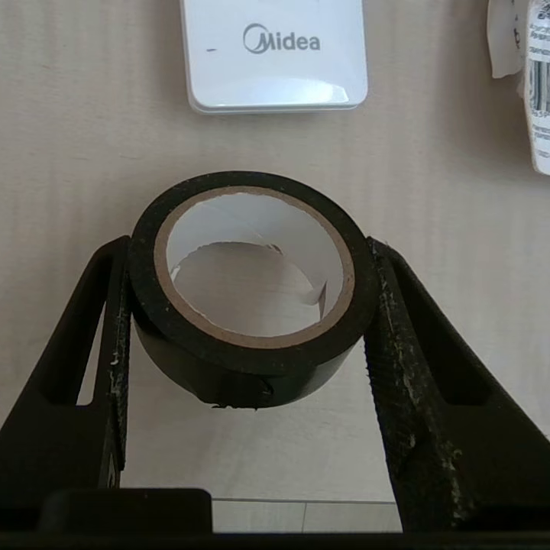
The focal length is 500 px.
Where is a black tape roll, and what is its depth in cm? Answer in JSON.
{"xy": [237, 369], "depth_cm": 9.2}
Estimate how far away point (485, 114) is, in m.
0.162
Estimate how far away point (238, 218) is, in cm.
12.6
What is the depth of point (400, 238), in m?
0.159
